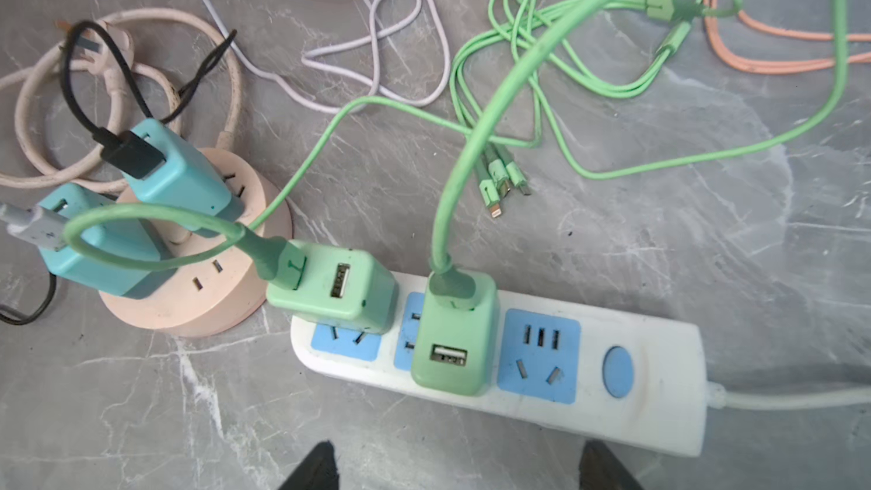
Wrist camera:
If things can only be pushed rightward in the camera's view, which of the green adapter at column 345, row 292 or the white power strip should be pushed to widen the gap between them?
the white power strip
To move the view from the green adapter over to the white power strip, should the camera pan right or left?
right
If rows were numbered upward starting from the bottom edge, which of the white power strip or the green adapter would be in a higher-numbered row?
the green adapter
